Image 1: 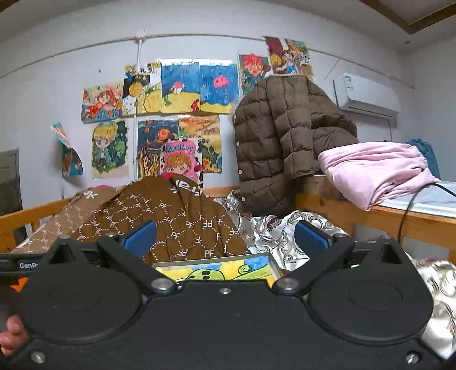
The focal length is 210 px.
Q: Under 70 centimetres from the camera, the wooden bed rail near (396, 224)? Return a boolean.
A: True
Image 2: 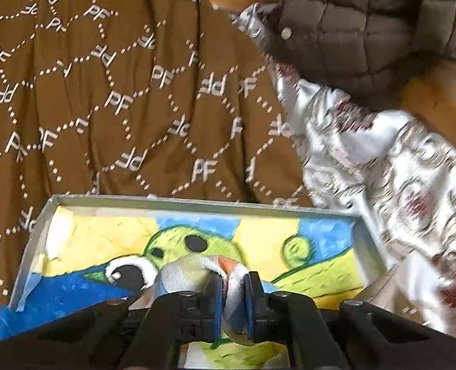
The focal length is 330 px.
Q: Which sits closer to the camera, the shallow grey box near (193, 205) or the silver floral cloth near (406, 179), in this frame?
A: shallow grey box
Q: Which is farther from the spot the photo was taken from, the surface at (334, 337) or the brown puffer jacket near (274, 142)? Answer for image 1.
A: brown puffer jacket near (274, 142)
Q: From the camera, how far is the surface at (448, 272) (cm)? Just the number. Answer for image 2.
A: 32.8
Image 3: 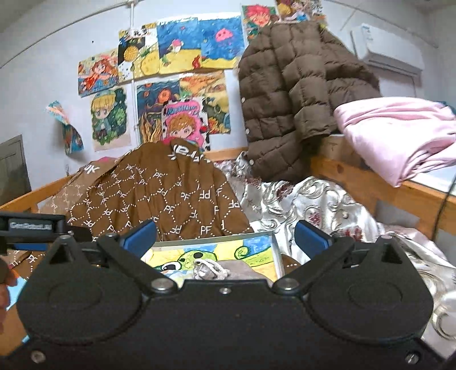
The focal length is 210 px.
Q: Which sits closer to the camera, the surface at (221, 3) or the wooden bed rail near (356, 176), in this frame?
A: wooden bed rail near (356, 176)
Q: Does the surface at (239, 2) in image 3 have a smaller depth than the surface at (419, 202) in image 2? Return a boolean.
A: False
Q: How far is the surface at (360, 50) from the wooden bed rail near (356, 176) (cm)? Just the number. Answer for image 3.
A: 135.3
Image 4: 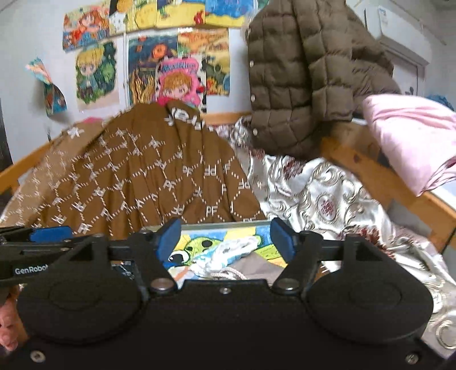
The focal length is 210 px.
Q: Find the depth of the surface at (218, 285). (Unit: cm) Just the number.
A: 6.1
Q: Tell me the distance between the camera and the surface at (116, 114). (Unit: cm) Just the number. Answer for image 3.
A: 104.7
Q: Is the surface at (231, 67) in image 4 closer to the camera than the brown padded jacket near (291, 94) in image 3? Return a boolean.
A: False
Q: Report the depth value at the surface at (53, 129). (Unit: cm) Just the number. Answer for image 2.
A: 34.0
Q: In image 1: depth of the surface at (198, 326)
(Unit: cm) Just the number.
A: 4.4
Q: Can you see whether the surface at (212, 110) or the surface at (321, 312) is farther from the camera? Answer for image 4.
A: surface at (212, 110)
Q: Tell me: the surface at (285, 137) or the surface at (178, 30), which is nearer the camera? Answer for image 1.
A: surface at (285, 137)
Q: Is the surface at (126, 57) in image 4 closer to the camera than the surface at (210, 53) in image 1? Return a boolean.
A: True
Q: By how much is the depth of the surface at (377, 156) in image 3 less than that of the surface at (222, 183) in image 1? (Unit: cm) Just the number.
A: 97.4
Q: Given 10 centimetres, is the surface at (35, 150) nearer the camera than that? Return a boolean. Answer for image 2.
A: False
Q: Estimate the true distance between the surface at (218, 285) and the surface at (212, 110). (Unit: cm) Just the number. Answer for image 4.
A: 106.1
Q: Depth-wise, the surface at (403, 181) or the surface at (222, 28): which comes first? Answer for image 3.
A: surface at (403, 181)
